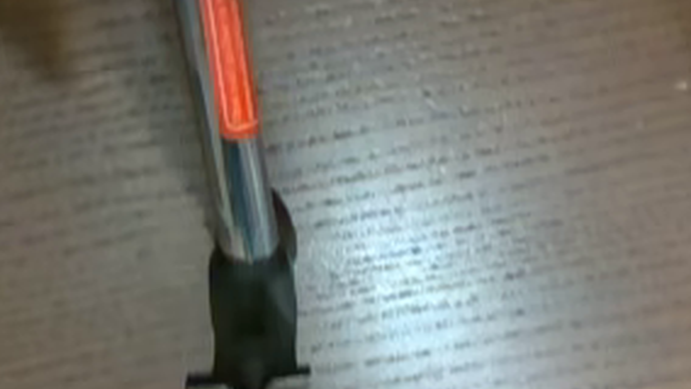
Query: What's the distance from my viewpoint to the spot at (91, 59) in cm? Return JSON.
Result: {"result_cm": 14.4}
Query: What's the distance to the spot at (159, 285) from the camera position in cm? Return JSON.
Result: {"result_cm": 16.8}
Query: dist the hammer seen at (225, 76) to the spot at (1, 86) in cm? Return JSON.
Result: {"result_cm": 5.6}
